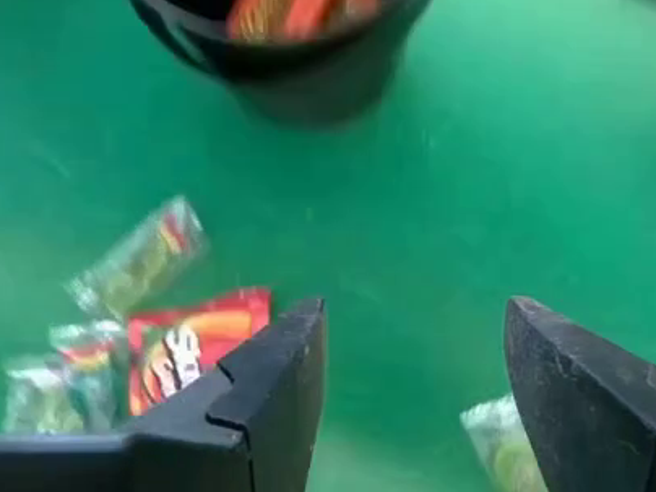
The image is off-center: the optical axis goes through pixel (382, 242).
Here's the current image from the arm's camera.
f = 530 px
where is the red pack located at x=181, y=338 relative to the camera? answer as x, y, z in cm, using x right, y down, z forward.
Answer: (-10.3, 5.3, 27.4)
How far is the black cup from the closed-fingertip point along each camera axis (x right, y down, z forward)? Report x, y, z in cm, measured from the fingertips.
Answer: (-4.1, -8.6, 12.2)
